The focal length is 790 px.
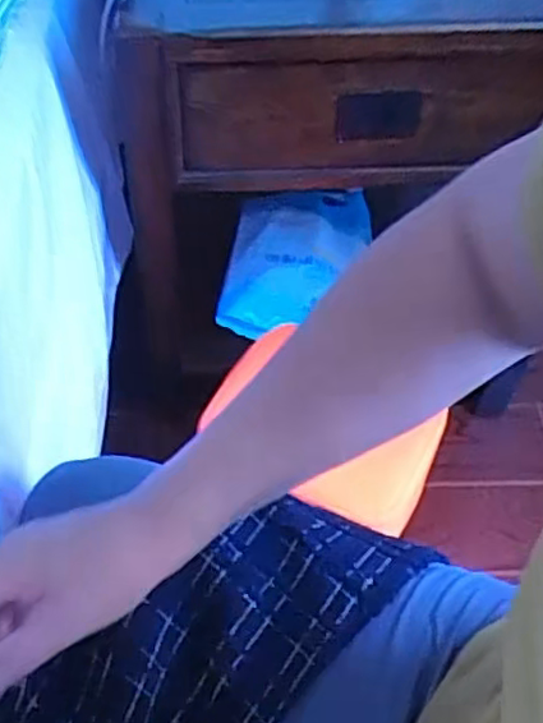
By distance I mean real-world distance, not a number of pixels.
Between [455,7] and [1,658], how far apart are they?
77.2 cm

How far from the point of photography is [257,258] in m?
1.251

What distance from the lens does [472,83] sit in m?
0.882

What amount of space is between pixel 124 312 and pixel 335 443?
2.587ft

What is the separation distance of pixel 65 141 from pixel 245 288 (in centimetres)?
35.2

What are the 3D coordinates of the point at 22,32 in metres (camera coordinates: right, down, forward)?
(-0.280, -0.365, 0.909)

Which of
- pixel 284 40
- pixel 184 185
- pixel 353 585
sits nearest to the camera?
pixel 353 585

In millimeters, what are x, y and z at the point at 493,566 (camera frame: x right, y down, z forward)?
(307, 286, 1104)

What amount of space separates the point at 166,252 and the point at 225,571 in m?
0.661

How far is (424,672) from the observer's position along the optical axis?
0.453 meters

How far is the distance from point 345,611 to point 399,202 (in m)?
0.817

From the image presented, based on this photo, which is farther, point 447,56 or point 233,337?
point 233,337

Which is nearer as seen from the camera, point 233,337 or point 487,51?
point 487,51

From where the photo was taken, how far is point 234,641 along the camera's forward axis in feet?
1.494

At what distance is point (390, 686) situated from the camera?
0.448 metres

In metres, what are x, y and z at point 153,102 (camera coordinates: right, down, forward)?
(-0.129, -0.277, 0.884)

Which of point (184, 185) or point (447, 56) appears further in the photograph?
point (184, 185)

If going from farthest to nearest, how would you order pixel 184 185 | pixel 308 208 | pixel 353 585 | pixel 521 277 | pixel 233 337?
pixel 308 208 → pixel 233 337 → pixel 184 185 → pixel 353 585 → pixel 521 277

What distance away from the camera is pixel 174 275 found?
1.098m

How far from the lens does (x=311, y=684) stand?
44.3 centimetres

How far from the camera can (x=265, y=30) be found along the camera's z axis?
85.1 cm

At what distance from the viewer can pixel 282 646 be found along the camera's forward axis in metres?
0.455

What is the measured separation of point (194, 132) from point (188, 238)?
165 mm
